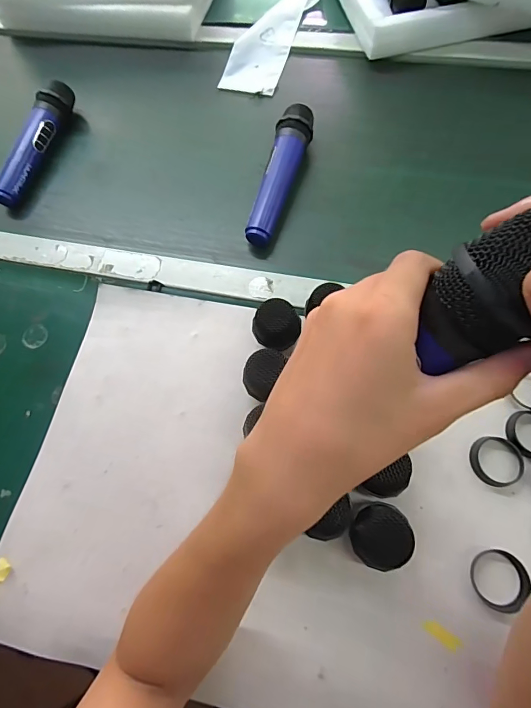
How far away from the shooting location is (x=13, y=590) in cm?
36.6

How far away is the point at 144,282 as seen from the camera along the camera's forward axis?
0.464 m

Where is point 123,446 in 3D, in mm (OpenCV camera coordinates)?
(-144, 91, 411)

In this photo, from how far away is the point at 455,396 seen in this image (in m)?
0.176

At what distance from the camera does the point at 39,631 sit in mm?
355

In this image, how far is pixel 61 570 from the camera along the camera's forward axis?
374 mm

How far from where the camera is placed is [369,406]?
171 mm

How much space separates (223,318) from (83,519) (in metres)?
0.238

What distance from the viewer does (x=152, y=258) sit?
474mm

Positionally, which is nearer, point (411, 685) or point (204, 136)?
point (411, 685)

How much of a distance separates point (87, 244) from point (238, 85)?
0.347m

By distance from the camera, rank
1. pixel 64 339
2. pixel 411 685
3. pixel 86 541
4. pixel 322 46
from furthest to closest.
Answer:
pixel 322 46 → pixel 64 339 → pixel 86 541 → pixel 411 685

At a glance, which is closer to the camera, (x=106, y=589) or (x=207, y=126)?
(x=106, y=589)

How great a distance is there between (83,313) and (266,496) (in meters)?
0.357

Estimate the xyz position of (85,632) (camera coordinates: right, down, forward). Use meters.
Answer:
(-0.152, 0.232, 0.356)

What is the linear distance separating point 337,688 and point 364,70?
737 mm

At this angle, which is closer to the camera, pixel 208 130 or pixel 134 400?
pixel 134 400

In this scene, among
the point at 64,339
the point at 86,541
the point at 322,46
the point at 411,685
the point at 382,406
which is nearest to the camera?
the point at 382,406

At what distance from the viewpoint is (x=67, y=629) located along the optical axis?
357mm

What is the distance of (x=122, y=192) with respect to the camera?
52.6 centimetres

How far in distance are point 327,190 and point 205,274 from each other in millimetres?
198

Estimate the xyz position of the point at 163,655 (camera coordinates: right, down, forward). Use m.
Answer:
(-0.063, 0.182, 0.261)

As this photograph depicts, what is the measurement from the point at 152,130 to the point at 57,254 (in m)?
0.247
